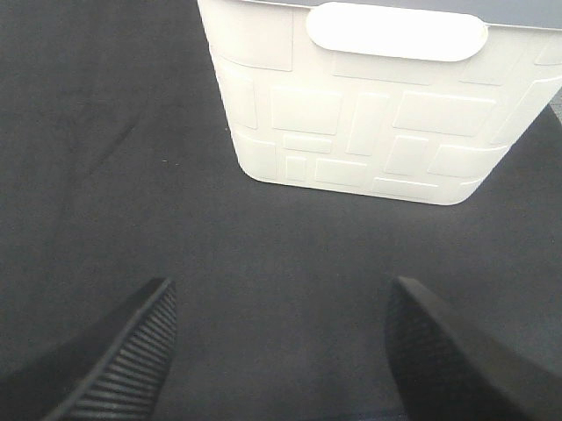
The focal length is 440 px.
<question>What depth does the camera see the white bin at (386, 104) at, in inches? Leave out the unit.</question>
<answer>11</answer>
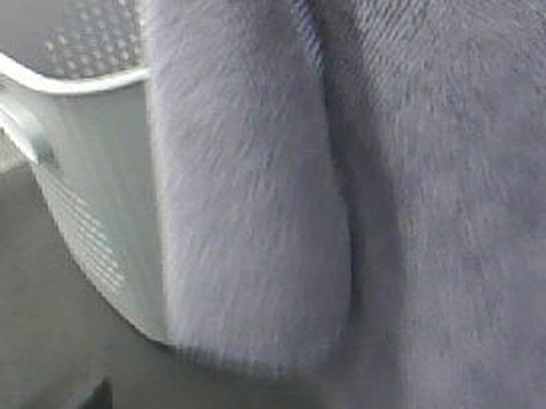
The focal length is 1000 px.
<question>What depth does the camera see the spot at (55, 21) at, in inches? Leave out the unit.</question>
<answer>27</answer>
